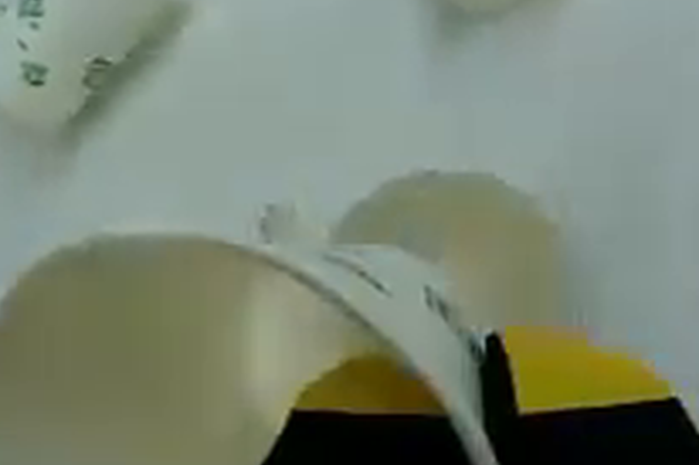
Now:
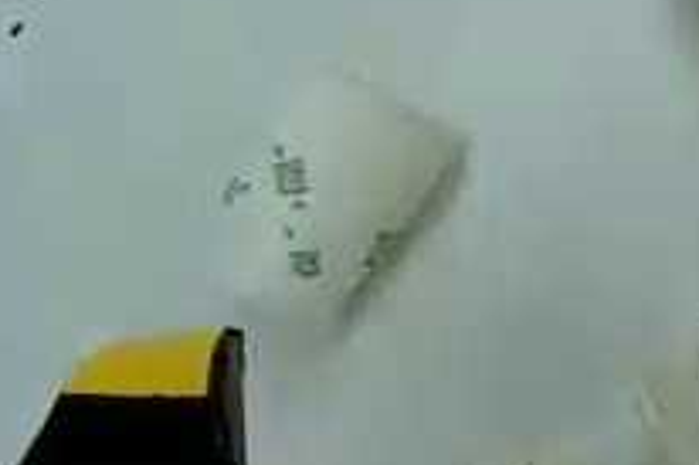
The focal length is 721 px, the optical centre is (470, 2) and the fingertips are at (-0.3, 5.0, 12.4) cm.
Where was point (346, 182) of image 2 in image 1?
[75, 12]
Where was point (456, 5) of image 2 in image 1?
out of view
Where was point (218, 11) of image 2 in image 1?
out of view
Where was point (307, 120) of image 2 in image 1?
out of view
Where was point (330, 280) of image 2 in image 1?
[54, 90]
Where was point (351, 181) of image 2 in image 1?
[79, 13]
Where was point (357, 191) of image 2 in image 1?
[83, 22]
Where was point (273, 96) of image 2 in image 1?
out of view
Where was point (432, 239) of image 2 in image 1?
[150, 74]
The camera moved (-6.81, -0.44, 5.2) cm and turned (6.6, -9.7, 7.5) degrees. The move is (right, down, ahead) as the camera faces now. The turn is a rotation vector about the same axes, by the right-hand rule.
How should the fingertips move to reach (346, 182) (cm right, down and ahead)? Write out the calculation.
Match in image 1: (75, 12)
Lens distortion: too large to triangulate
Estimated depth ≈ 21.8 cm
Right of the camera ≈ -3.9 cm
Down from the camera ≈ 5.6 cm
From the fingertips = (right, down, depth) − fingertips = (-3.9, 5.6, 21.8) − (-0.3, 5.0, 12.4) = (-3.6, 0.6, 9.4) cm
Would the fingertips close on that exact spot? no
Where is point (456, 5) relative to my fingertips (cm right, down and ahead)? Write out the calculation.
Match in image 1: out of view, so can't triangulate
Estimated depth ≈ 30.5 cm
Right of the camera = (x − centre x) × depth ÷ focal length = (456 − 470) × 30.5 ÷ 721 = -0.6 cm
Down from the camera = (y − centre y) × depth ÷ focal length = (5 − 2) × 30.5 ÷ 721 = 0.1 cm
From the fingertips = (right, down, depth) − fingertips = (-0.6, 0.1, 30.5) − (-0.3, 5.0, 12.4) = (-0.3, -4.9, 18.1) cm
Would the fingertips close on that exact spot? no
